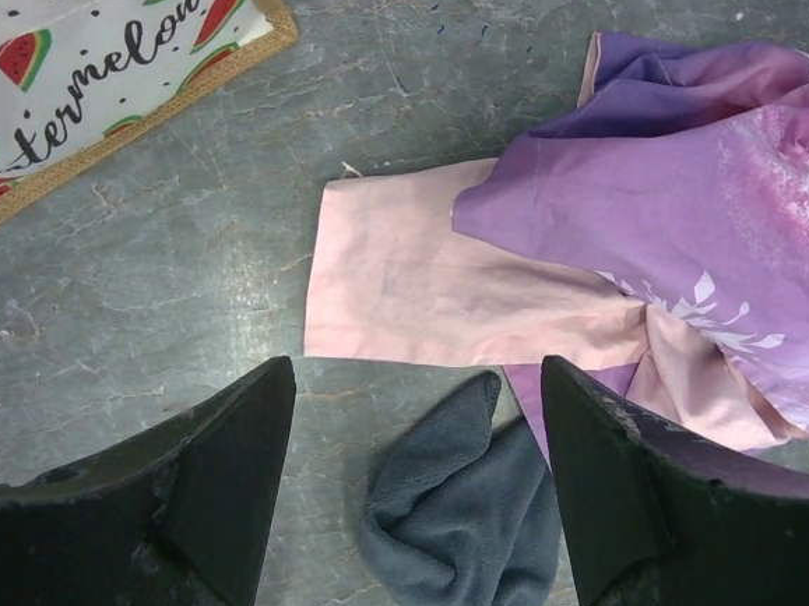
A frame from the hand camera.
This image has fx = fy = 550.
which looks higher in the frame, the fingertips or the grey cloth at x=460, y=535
the fingertips

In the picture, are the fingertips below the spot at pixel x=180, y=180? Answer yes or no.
yes

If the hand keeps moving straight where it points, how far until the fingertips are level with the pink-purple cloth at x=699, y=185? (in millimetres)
150 millimetres

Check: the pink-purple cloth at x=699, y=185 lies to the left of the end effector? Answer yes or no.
no

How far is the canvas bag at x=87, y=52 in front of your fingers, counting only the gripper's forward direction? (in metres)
0.148 metres

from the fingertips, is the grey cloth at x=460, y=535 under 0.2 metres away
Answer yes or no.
no

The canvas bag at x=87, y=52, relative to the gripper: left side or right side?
left

